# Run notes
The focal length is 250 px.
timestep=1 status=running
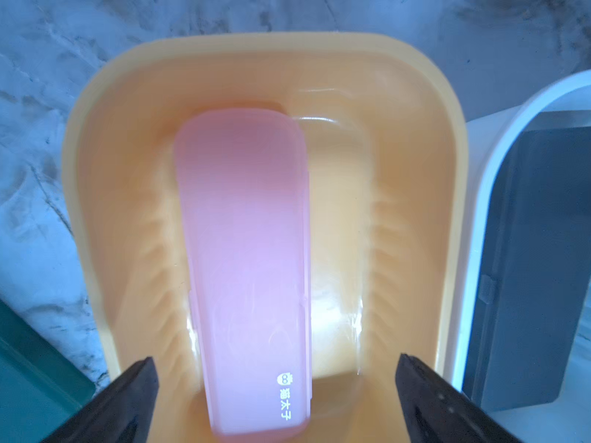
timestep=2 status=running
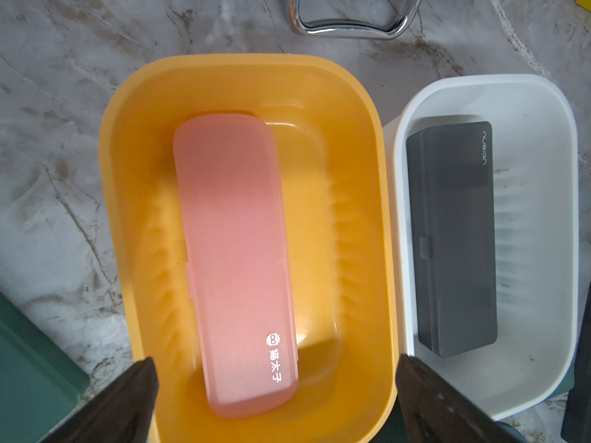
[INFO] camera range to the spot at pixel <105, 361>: 180 millimeters
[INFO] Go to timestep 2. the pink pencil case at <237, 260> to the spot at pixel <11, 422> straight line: 179 millimeters
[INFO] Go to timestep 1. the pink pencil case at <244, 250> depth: 146 millimeters
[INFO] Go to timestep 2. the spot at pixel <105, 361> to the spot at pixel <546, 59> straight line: 501 millimeters
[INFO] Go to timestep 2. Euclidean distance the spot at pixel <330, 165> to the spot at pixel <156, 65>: 136 millimeters
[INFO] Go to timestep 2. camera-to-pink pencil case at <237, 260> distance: 180 millimeters
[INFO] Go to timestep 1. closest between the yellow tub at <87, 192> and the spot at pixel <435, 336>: the yellow tub at <87, 192>
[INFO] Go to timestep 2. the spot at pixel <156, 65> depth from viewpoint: 126 millimeters
